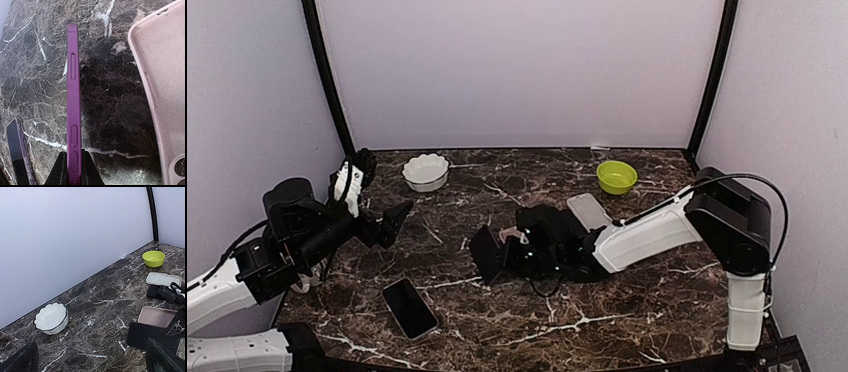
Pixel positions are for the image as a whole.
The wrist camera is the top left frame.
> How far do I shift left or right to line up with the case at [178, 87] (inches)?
Measured sideways from the fingers, the position of the case at [178, 87] is 2.9 in right.
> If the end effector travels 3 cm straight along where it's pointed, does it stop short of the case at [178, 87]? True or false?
False
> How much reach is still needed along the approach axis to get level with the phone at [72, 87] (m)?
Along the gripper's pointing direction, the phone at [72, 87] lies ahead of the fingertips by 0.012 m.
